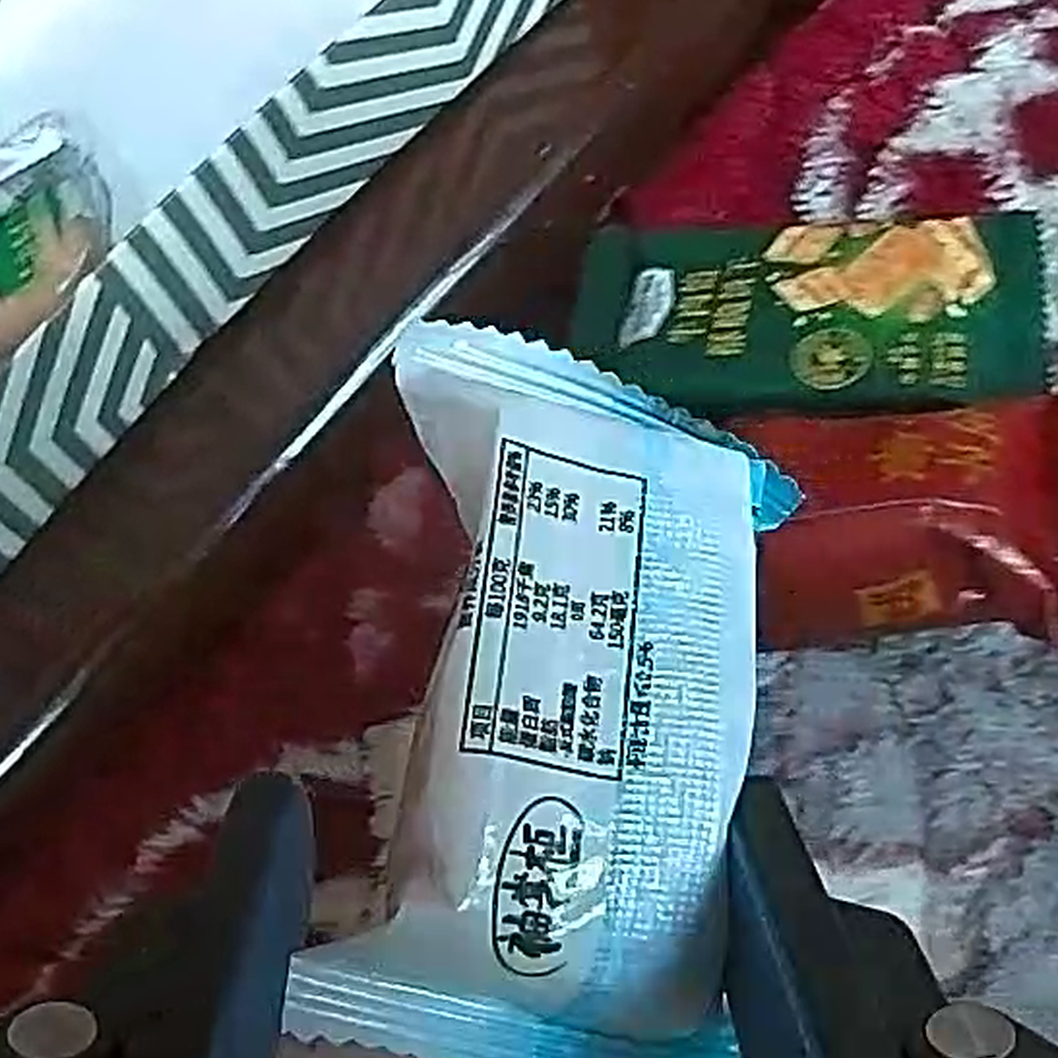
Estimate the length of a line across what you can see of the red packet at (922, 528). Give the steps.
Real size ≈ 3.2 cm
Edges: (913, 416), (930, 626)
Size in the image = √((930 - 913)² + (626 - 416)²) = 211 px
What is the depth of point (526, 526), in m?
0.116
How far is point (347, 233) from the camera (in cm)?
27.2
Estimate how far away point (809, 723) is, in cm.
17.6
